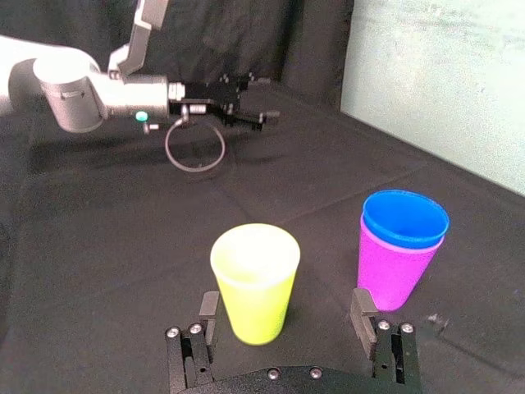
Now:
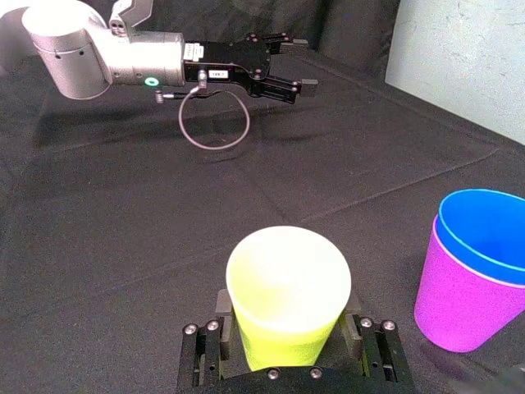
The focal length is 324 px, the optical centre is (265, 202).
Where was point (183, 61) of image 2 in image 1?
[168, 99]
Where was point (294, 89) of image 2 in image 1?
[261, 120]
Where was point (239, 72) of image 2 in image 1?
[215, 107]
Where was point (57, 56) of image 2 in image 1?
[62, 98]
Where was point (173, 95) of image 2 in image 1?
[158, 126]
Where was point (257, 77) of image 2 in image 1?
[229, 112]
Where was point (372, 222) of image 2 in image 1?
[326, 224]
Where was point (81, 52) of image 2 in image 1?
[82, 94]
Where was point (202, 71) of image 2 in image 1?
[184, 107]
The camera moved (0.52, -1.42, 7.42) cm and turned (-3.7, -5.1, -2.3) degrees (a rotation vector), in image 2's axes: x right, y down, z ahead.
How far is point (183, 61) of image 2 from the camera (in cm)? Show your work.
In image 1: (168, 99)
Lens distortion: small
With the camera's turn undone = (168, 99) rotated by (3.7, 5.1, 2.3) degrees = (201, 75)
Parallax in x = 201 − 183 = 18 px
Pixels from centre = 201 − 265 = -64 px
Depth = (focal length × move right − pixels from centre × move ahead) / parallax = (324 × 0.52 − (-64) × 7.42) / 18 = (168.48 − (-474.88)) / 18 = 643.36 / 18 = 35.7 cm
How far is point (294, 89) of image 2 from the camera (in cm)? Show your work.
In image 1: (261, 120)
Lens distortion: small
With the camera's turn undone = (261, 120) rotated by (3.7, 5.1, 2.3) degrees = (294, 97)
Parallax in y = 97 − 89 = 8 px, too small to triangulate
Depth by eye ≈ 34.9 cm
